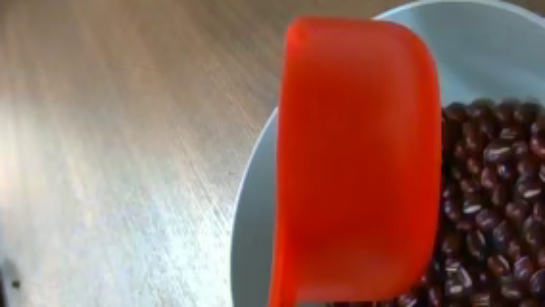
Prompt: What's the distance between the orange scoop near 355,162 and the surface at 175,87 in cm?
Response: I get 34.4 cm.

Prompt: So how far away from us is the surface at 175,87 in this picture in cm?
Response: The surface at 175,87 sits about 43.0 cm away.

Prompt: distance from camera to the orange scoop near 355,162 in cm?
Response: About 9.9 cm.

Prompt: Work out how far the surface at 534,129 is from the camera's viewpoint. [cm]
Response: I'd estimate 17.8 cm.

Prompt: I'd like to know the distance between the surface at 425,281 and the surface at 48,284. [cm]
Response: The distance is about 37.5 cm.

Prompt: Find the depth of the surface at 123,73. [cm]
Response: It's roughly 49.8 cm from the lens.

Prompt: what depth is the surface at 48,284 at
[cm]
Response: It's roughly 48.3 cm from the lens.

